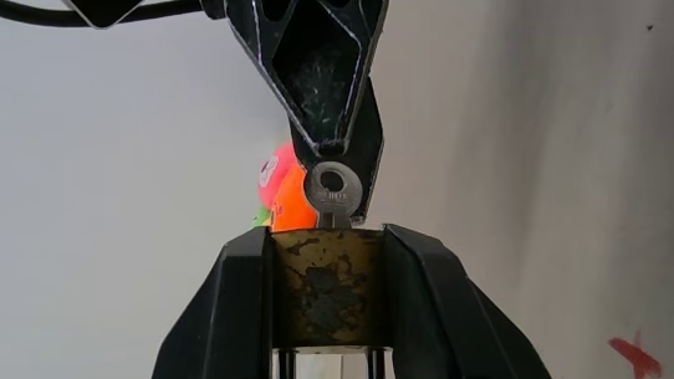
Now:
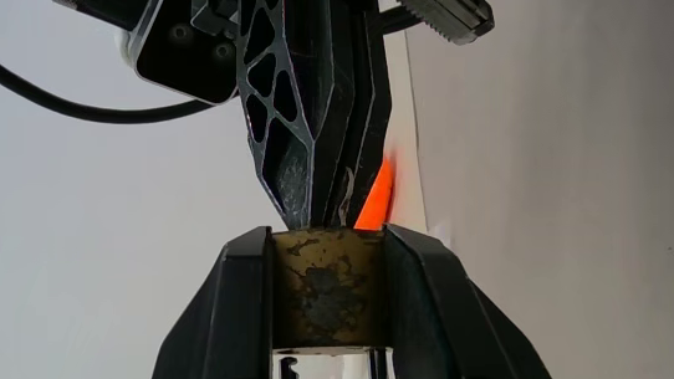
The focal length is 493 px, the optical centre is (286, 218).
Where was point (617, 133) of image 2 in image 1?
[515, 222]
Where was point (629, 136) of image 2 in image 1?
[524, 229]
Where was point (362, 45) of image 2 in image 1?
moved
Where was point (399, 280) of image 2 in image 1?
on the gripper
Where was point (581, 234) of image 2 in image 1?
hidden
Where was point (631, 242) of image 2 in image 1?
hidden
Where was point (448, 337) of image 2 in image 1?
on the gripper
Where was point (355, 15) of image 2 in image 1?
moved
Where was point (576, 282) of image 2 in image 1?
hidden
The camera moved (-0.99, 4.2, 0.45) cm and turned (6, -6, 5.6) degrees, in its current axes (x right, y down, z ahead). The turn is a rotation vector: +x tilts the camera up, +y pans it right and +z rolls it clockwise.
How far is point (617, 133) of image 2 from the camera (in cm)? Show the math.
In image 1: (515, 222)
Lens distortion: small
Without the rotation = (515, 222) rotated by (-6, 6, -5.6) degrees = (584, 249)
Shift in y = 249 − 133 = 116 px
Pixels from centre = 249 − 218 = 31 px
Depth = (focal length × move down − pixels from centre × move ahead) / shift = (493 × 4.2 − 31 × 0.45) / 116 = (2070.6 − 13.95) / 116 = 2056.65 / 116 = 17.7 cm
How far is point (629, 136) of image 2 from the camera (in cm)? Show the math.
In image 1: (524, 229)
Lens distortion: small
Without the rotation = (524, 229) rotated by (-6, 6, -5.6) degrees = (595, 256)
Shift in y = 256 − 136 = 120 px
Pixels from centre = 256 − 218 = 38 px
Depth = (focal length × move down − pixels from centre × move ahead) / shift = (493 × 4.2 − 38 × 0.45) / 120 = (2070.6 − 17.1) / 120 = 2053.5 / 120 = 17.1 cm
